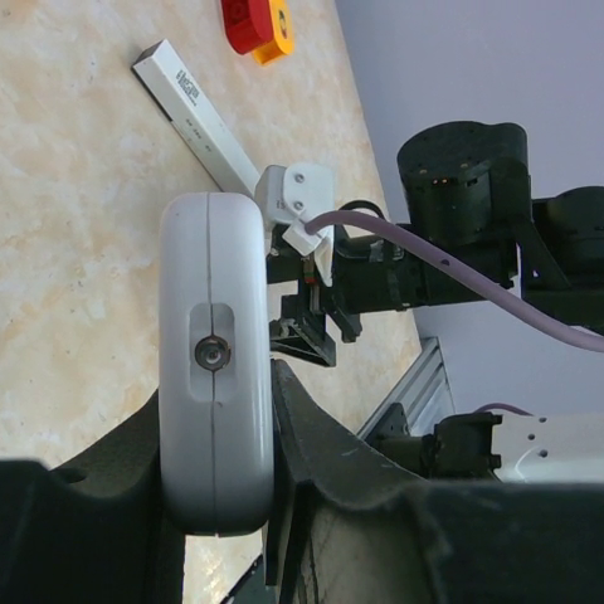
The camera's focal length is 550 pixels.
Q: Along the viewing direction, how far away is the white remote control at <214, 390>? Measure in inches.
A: ~3.5 in.
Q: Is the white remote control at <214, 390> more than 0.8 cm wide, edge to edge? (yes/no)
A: Yes.
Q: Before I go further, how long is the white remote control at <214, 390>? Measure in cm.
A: ~5.7 cm.
